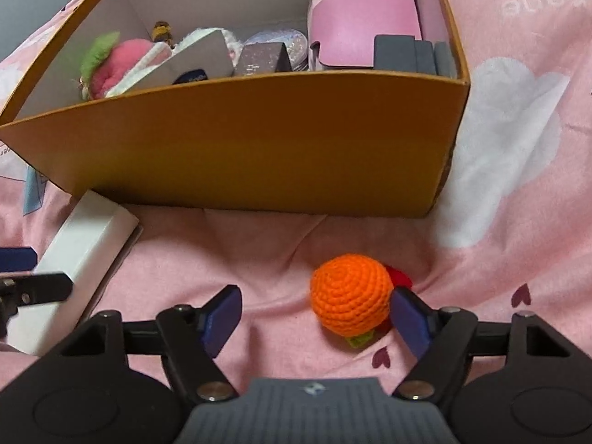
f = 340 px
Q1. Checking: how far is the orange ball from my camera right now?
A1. 15.4 centimetres.

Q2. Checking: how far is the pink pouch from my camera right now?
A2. 22.2 centimetres.

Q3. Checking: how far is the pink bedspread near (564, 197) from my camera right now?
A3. 14.7 centimetres.

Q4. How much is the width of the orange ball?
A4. 4.0 centimetres.

